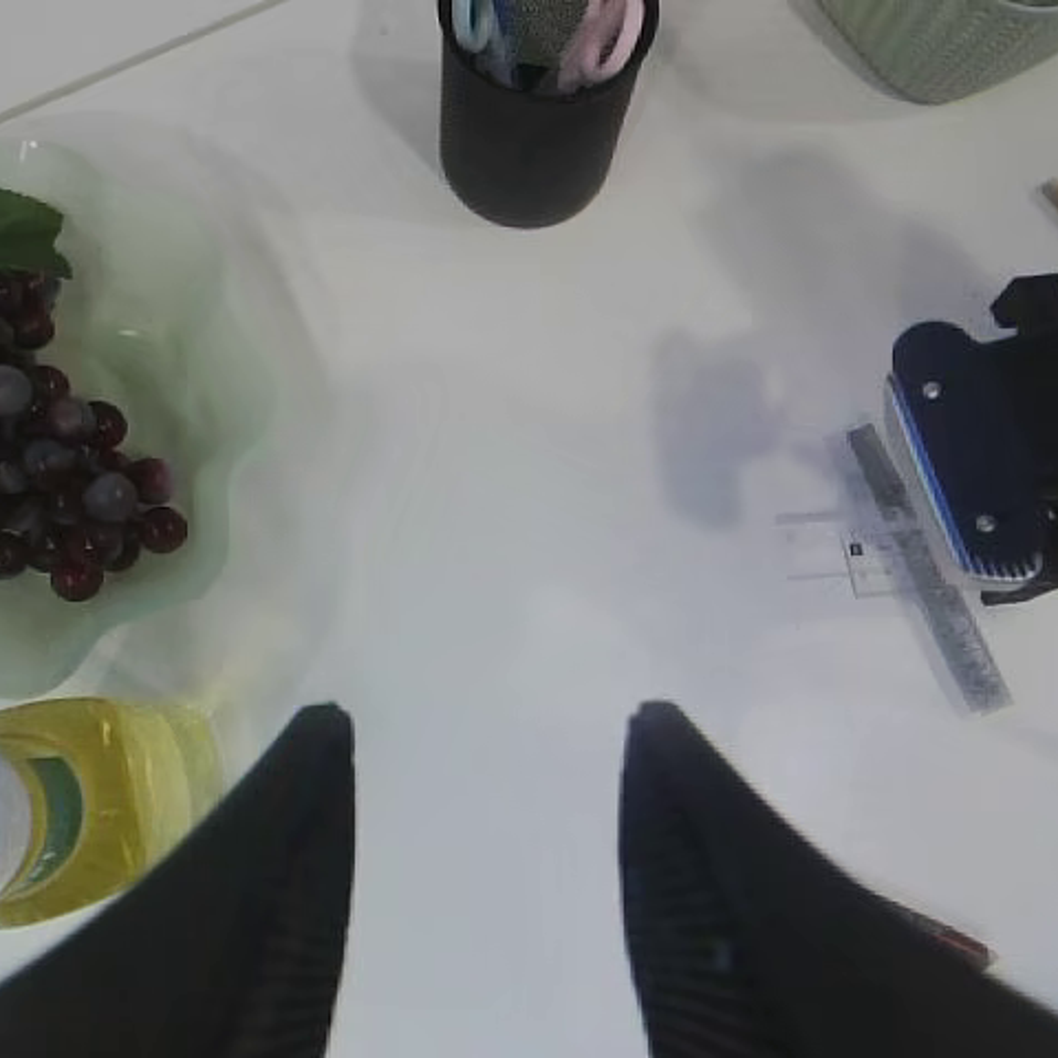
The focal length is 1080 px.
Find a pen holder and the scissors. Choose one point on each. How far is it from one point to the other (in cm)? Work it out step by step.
Pen holder: pixel (525, 155), depth: about 44.0 cm
Scissors: pixel (598, 49), depth: about 40.4 cm
Difference in the image plane: about 3.7 cm
Depth difference = 44.0 - 40.4 = 3.6 cm
Straight-line distance = sqrt(difference in the image plane^2 + depth difference^2) = sqrt(3.7^2 + 3.6^2) = 5.2 cm
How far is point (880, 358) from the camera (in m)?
0.492
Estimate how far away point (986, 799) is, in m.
0.450
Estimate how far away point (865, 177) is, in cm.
51.3
